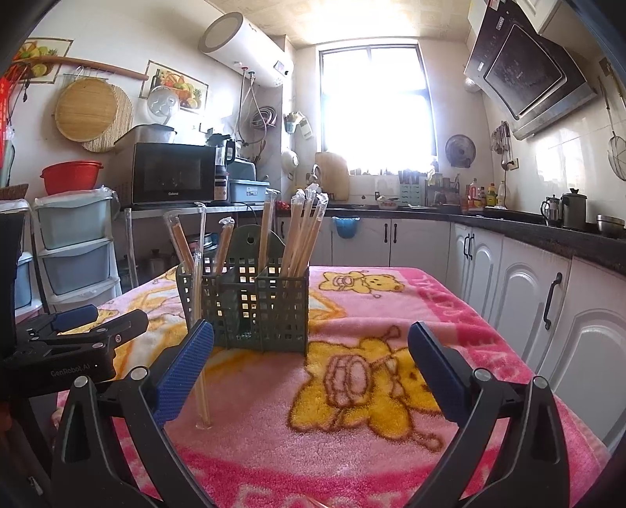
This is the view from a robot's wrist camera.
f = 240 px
<question>distance from camera to the point at column 188, row 346 (m)? Reply in plain English.</question>
<answer>The depth of the point at column 188, row 346 is 0.08 meters.</answer>
<question>Tell me the distance from the viewpoint to the point at column 349, row 79. Answer in m. Reply in plain English.</question>
<answer>The depth of the point at column 349, row 79 is 2.00 meters.</answer>
<question>Looking at this photo, what's the depth of the point at column 398, row 409 (m)? Reply in plain English.</question>
<answer>Along the camera's viewing axis, the point at column 398, row 409 is 0.19 meters out.</answer>
<question>Which is at a greater distance from the camera, the point at column 322, row 100 or the point at column 274, row 291? Reply in plain English.</question>
<answer>Comparing how far the point at column 322, row 100 and the point at column 274, row 291 are from the camera, the farther is the point at column 322, row 100.</answer>
<question>Depth order question: does the point at column 428, row 224 come after the point at column 378, row 117 going away from the camera? Write 1 for yes and 0 for no.</question>
<answer>0</answer>
<question>What's the length of the vector from the point at column 274, row 291 to the point at column 188, row 346 (m)? Reply in plain English.</question>
<answer>A straight line from the point at column 274, row 291 to the point at column 188, row 346 would be 0.20 meters long.</answer>
